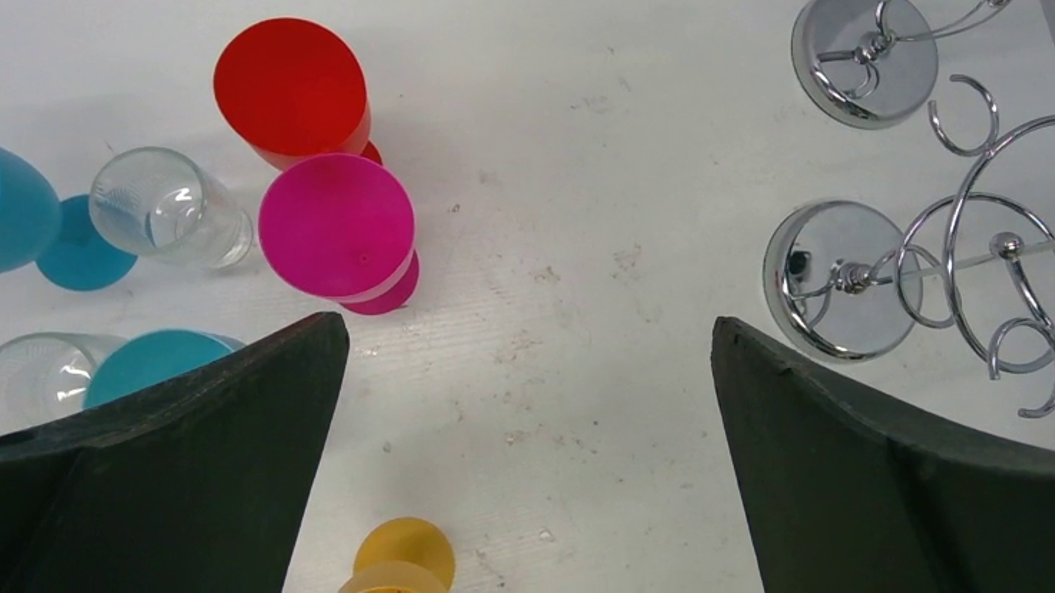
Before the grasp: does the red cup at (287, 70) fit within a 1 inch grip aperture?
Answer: No
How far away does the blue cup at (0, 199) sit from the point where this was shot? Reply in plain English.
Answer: The estimated depth of the blue cup at (0, 199) from the camera is 12.5 inches.
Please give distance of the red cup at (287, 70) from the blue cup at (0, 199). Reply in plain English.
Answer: The 3D distance between the red cup at (287, 70) and the blue cup at (0, 199) comes to 6.3 inches.
